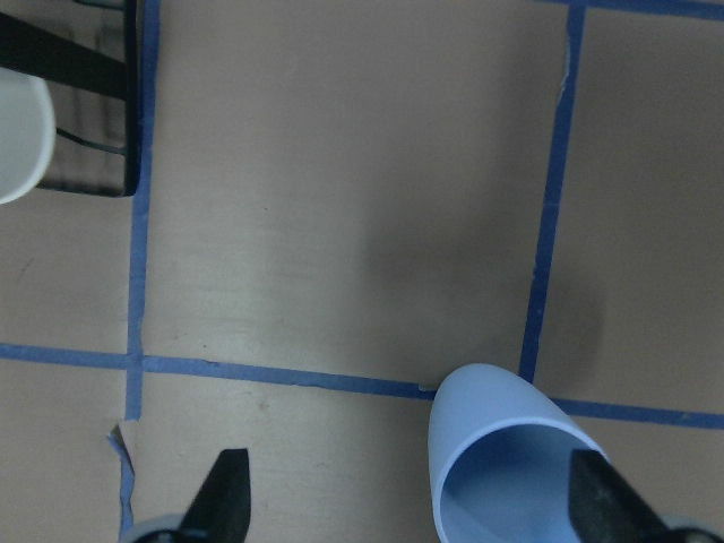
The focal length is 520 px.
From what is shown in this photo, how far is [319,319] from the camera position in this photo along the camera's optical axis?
320 mm

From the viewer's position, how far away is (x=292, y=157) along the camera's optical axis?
306mm

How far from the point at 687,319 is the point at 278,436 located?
261 mm

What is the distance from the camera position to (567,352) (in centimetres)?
32.1

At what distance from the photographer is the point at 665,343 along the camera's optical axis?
1.049 ft

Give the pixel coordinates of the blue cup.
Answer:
(509, 474)

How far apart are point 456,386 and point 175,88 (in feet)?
0.77

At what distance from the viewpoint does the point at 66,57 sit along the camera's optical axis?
9.05 inches

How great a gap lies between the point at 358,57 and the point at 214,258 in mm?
144

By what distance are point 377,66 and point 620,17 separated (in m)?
0.14

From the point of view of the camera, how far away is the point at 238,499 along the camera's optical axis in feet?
0.43

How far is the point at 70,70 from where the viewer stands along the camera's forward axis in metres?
0.23

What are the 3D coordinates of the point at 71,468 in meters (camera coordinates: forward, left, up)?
(0.335, 0.188, -0.125)

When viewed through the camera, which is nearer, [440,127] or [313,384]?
[440,127]

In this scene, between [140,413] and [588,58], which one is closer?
[588,58]

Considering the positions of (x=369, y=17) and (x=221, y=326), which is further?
(x=221, y=326)

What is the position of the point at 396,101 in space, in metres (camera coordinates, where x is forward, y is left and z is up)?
(0.301, -0.018, 0.099)

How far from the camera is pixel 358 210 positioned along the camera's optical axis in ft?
1.02
